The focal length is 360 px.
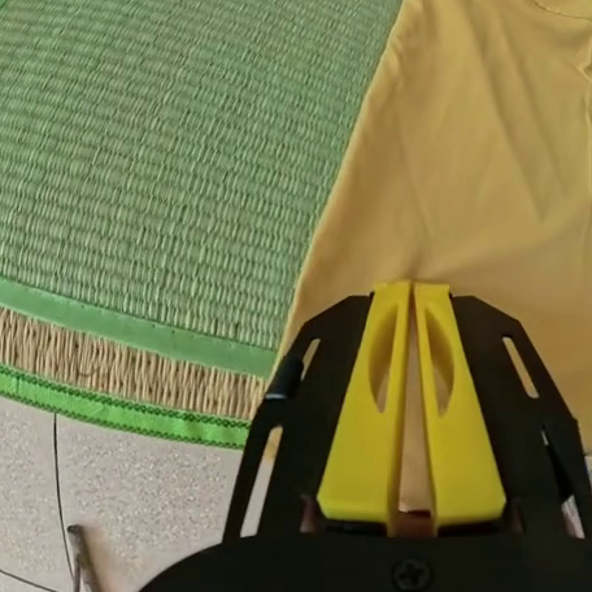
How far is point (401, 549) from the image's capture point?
0.158ft

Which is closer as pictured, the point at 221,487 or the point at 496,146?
the point at 496,146

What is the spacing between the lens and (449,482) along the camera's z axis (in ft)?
0.20

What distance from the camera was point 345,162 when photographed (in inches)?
7.51

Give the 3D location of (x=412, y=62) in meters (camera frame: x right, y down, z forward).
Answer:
(0.063, -0.147, 0.195)

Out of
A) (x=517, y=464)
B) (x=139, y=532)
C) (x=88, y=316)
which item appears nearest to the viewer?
(x=517, y=464)

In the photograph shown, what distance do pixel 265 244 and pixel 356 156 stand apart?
0.223 feet

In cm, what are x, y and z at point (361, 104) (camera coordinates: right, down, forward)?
(3.3, -11.1, 19.5)

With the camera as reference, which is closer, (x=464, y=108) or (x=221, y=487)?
(x=464, y=108)

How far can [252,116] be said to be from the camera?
18.4cm

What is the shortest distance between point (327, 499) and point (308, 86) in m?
0.20

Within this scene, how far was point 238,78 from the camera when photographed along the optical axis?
18.2cm

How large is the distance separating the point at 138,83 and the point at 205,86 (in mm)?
37

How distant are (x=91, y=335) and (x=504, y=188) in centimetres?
25.9

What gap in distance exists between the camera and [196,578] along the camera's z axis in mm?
51

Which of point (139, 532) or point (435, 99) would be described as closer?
point (435, 99)

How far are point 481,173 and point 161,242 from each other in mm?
194

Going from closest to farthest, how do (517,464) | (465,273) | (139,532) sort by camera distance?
1. (517,464)
2. (465,273)
3. (139,532)

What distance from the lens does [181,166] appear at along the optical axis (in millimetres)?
177

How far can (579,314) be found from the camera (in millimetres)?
229

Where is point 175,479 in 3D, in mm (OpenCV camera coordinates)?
(-270, 370, 712)

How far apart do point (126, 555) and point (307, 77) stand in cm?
93.8

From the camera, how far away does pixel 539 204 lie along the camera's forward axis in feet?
0.72
